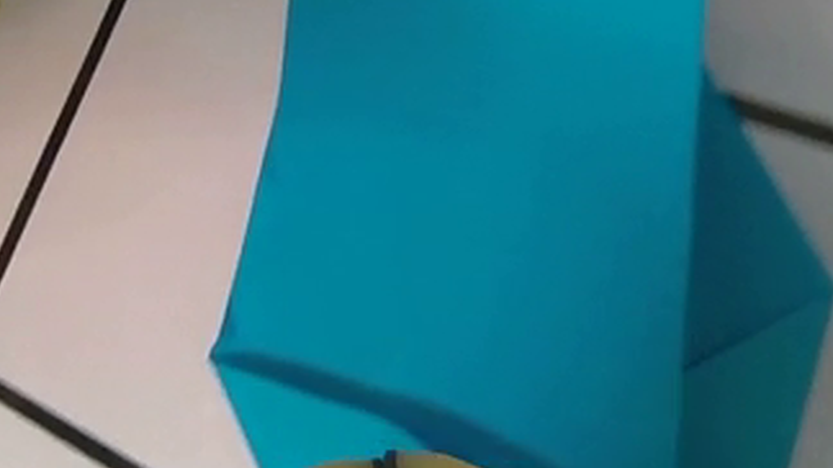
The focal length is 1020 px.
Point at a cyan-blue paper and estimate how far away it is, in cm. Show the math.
Location: (528, 261)
Edges: (281, 90), (769, 180)
Span in pixels = √((769 − 281)² + (180 − 90)²) = 496 px
True span ≈ 8.8 cm
Depth = focal length × true span ÷ span in pixels = 1020 × 8.8 ÷ 496 = 18.1 cm
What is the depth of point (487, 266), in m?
0.171
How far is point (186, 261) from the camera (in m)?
0.196
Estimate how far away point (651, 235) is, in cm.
15.8
